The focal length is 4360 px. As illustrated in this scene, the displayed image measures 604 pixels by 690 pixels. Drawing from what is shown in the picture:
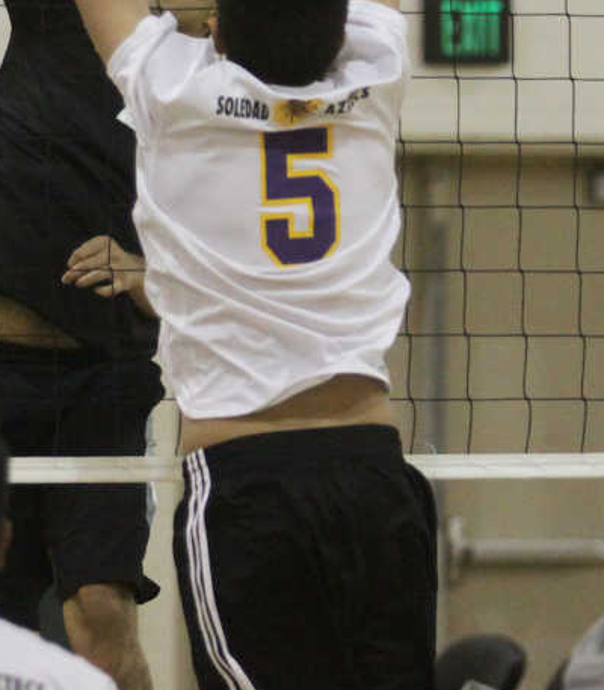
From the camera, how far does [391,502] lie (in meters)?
7.73

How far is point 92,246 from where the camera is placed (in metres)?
9.66

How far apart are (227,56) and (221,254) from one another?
44 centimetres

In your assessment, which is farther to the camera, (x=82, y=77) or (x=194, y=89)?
(x=82, y=77)

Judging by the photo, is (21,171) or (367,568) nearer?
(367,568)

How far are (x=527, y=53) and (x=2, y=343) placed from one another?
799 cm

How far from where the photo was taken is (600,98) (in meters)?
17.7

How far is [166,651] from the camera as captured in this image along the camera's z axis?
17.2 metres

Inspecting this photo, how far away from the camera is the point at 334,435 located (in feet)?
25.4

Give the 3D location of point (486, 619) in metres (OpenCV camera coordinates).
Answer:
(0.77, 1.14, 18.12)

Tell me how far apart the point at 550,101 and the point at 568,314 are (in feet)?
3.09

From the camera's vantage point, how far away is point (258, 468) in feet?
25.1

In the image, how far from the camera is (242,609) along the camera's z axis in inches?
300

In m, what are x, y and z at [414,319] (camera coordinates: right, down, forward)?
(0.47, -0.11, 18.15)

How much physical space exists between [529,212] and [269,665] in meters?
10.9

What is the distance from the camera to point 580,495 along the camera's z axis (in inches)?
720

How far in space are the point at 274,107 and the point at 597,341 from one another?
10.3m

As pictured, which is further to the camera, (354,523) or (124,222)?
(124,222)

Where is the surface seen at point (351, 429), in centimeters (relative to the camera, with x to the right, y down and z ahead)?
(9, 15, 778)

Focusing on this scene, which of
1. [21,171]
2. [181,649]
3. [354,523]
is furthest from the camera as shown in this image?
[181,649]

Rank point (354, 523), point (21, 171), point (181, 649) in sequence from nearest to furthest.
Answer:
1. point (354, 523)
2. point (21, 171)
3. point (181, 649)

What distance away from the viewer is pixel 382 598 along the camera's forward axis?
7717mm

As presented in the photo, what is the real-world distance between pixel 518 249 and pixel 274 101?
360 inches
